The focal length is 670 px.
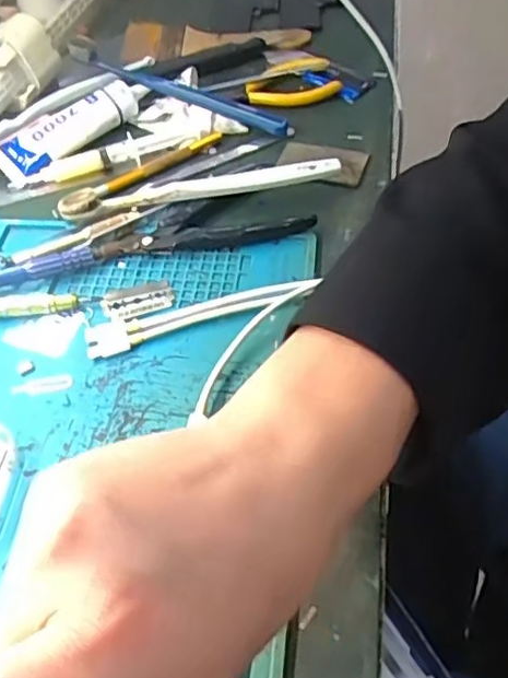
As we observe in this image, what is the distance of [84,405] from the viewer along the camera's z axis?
352mm

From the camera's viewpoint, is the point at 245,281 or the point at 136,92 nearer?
the point at 245,281

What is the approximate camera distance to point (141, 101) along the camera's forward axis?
526 mm

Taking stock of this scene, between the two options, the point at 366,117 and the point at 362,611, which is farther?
the point at 366,117

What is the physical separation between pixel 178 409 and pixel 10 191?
0.236m

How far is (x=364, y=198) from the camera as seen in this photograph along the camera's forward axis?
442 millimetres

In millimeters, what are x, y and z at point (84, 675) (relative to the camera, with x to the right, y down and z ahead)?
(-36, 71, 140)

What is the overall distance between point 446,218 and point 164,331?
0.602 feet

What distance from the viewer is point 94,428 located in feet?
1.124

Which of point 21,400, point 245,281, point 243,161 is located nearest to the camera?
point 21,400

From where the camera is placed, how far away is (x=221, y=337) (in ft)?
1.223

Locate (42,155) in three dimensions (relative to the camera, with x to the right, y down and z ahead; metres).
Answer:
(-0.153, -0.132, 0.477)

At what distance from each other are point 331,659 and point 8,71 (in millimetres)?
480

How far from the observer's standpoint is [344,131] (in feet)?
1.617

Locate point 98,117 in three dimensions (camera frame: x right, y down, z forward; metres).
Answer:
(-0.116, -0.166, 0.495)

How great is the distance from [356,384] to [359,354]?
11 mm

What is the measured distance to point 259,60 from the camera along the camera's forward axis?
0.571m

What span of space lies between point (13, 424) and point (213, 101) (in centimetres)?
28.9

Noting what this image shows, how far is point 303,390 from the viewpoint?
212 mm

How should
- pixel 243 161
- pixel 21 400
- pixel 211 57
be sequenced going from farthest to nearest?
pixel 211 57
pixel 243 161
pixel 21 400

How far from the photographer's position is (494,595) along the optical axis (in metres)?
0.580

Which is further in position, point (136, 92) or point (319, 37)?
point (319, 37)
